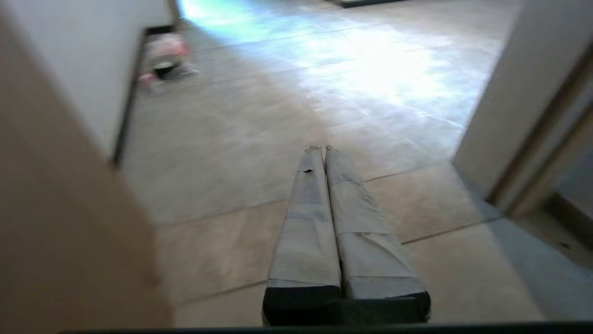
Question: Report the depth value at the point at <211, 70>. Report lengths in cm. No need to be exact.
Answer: about 159 cm

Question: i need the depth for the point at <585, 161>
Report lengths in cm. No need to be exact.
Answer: about 77 cm

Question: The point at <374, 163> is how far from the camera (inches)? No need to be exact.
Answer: about 42 in

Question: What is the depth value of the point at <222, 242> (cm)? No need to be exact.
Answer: about 86 cm

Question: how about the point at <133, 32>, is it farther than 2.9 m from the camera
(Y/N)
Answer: N

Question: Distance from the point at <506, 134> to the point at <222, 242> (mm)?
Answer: about 833 mm

